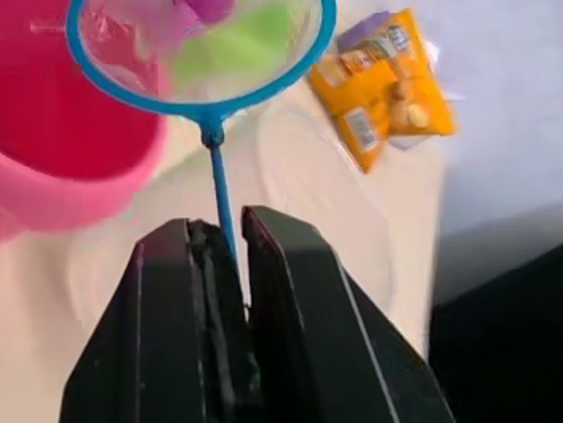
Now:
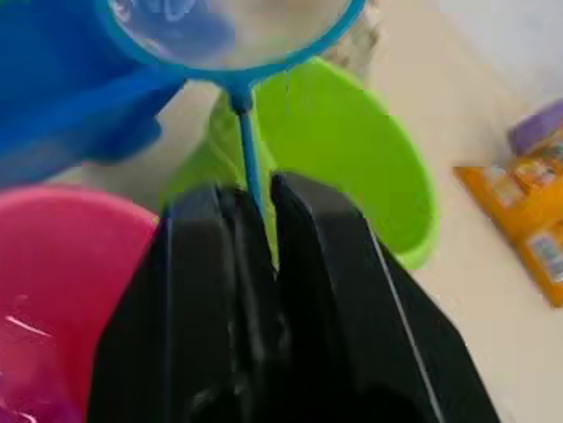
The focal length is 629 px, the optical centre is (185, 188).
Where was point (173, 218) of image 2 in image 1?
on the gripper
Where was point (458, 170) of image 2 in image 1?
hidden
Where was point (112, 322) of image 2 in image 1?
on the gripper
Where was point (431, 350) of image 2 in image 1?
on the gripper
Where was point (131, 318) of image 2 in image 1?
on the gripper
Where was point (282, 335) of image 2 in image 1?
on the gripper
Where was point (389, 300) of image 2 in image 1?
on the gripper
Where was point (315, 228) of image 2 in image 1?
on the gripper
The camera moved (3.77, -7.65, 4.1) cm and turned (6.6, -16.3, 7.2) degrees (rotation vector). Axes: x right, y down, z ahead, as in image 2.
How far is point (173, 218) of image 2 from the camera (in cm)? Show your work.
Same point in image 1: it moves with the camera, so can't triangulate
Depth ~ 7.4 cm
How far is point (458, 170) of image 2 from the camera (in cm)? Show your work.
Same point in image 1: hidden, so can't triangulate
Depth ~ 53.1 cm
